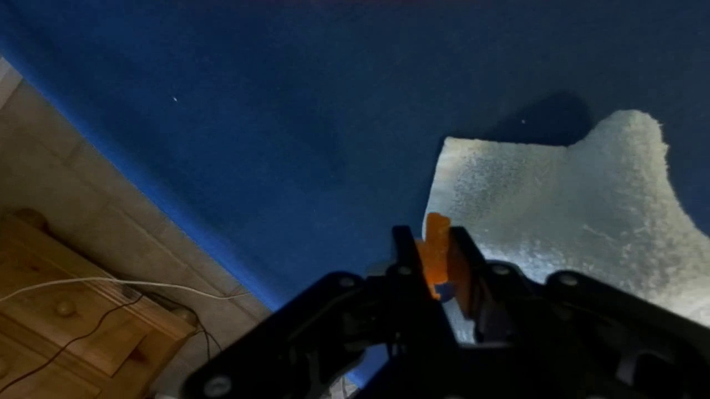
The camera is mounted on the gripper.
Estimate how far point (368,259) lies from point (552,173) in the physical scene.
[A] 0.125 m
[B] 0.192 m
[A]
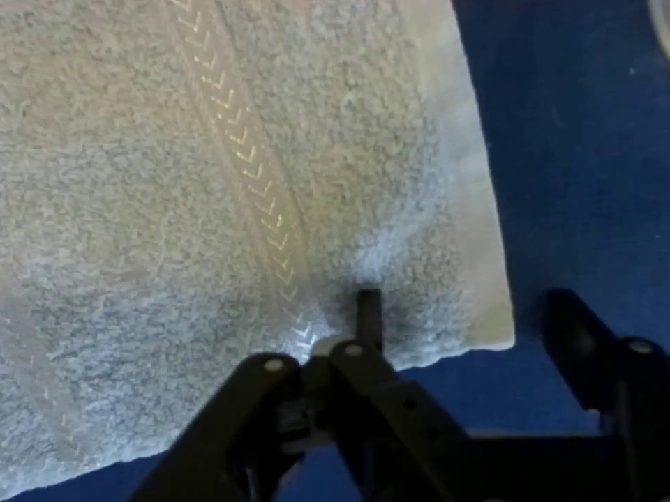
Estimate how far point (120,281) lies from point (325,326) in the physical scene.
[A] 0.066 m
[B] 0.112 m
[A]
